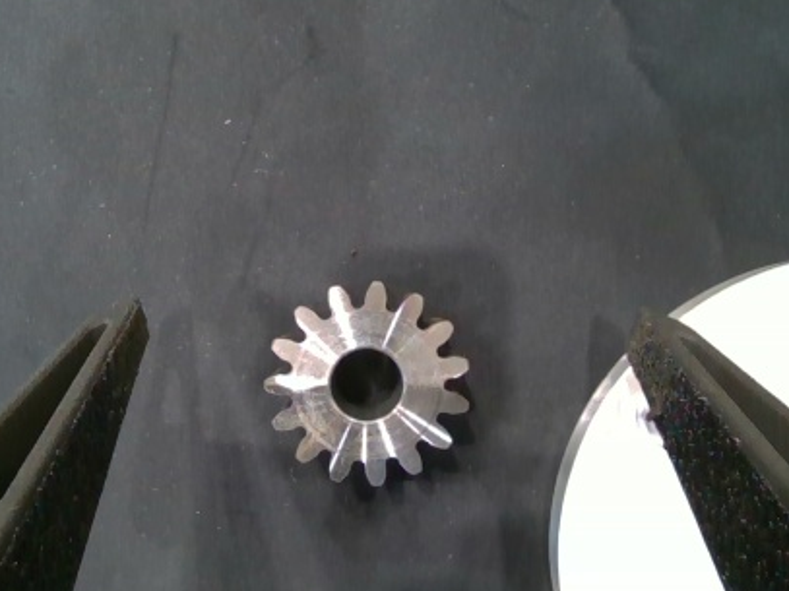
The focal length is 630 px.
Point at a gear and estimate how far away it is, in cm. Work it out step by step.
Location: (367, 378)
Endpoints: (367, 291), (367, 477)
Apparent span = 477 - 291 = 186 px
Real span ~ 3.9 cm
Depth = focal length * real span / apparent span = 630 * 3.9 / 186 = 13.2 cm
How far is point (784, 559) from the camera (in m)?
0.079
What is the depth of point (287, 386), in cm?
13.4
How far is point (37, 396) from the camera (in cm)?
9.5
